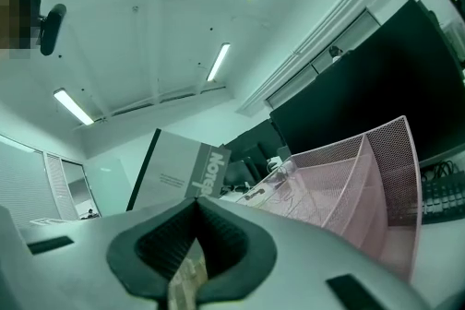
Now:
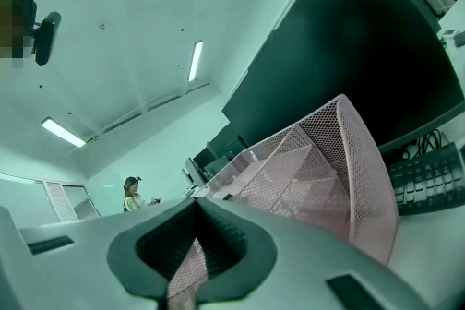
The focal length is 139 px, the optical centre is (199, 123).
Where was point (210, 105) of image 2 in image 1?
[222, 109]
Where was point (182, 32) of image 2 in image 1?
[210, 32]
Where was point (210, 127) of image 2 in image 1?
[219, 130]
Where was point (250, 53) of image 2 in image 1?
[272, 65]
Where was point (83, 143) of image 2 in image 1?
[91, 122]
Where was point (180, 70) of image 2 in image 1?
[200, 69]
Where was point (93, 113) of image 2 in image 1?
[106, 94]
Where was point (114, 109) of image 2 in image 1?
[128, 94]
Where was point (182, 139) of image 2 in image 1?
[189, 137]
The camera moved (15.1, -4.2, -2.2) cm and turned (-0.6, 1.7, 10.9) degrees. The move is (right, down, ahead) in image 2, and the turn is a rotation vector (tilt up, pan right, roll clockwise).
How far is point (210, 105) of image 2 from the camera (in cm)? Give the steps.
Same point in image 1: (222, 109)
Lens distortion: small
Without the rotation = (222, 109) rotated by (0.6, -1.7, -10.9) degrees = (215, 104)
Shift in x = 215 - 210 = 5 px, too small to triangulate
Depth ≈ 427.0 cm
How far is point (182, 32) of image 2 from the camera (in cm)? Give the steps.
Same point in image 1: (210, 32)
Lens distortion: too large to triangulate
Depth ≈ 265.5 cm
